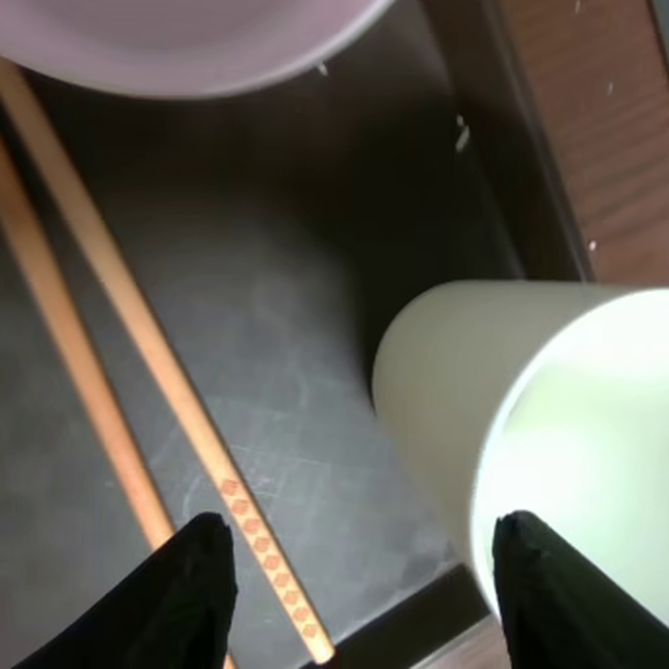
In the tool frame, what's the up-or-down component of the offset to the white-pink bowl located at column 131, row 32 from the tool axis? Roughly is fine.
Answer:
From the hand camera's perspective, the white-pink bowl is offset from the gripper centerline by 0.07 m up.
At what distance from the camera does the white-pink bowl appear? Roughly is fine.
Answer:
Seen from the camera, the white-pink bowl lies at a depth of 0.15 m.
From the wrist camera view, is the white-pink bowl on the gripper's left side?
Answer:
yes
